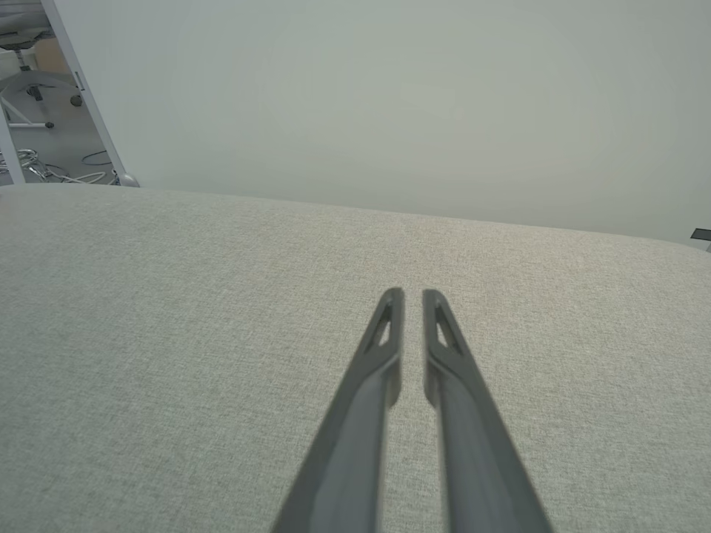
Input: Please give distance of the surface at x=104, y=174 from the surface at x=206, y=187. (Unit: cm)
Output: 96.3 centimeters
Input: How far is the surface at x=41, y=432 from me, looking through this camera, in cm?
Output: 23.7 centimeters
Input: camera to the surface at x=223, y=261 distance pls
(Unit: cm)
Output: 36.2 centimeters
Input: Depth ordering question: the surface at x=699, y=257 in front of the surface at x=104, y=174 relative to the camera? Return a boolean.
Output: True
Input: How far away from the viewer does the surface at x=535, y=286 sit, in cm?
Output: 31.8 centimeters
